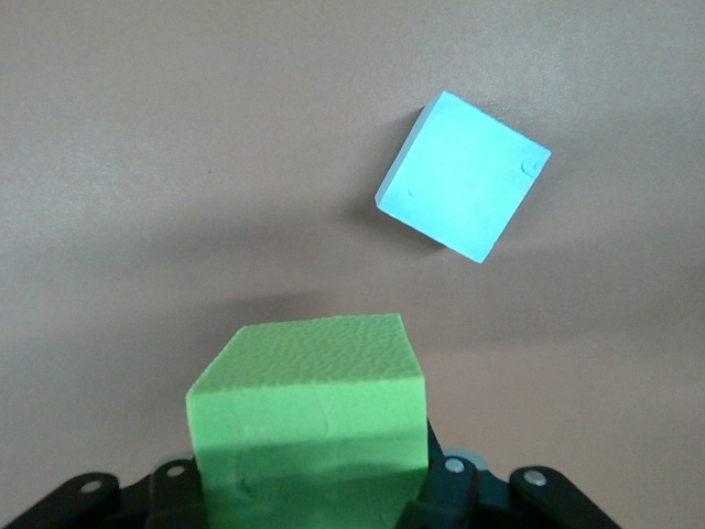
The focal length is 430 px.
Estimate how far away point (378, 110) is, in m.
0.248
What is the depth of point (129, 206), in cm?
26.3
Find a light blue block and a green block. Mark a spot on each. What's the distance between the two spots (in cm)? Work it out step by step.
Light blue block: at (464, 173), depth ~ 19.8 cm
Green block: at (307, 413), depth ~ 10.7 cm
Difference across the image ~ 10.2 cm
Depth difference = 19.8 - 10.7 = 9.1 cm
Distance = sqrt(difference across the image**2 + depth difference**2) = sqrt(10.2**2 + 9.1**2) = 13.7 cm
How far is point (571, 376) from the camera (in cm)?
28.6
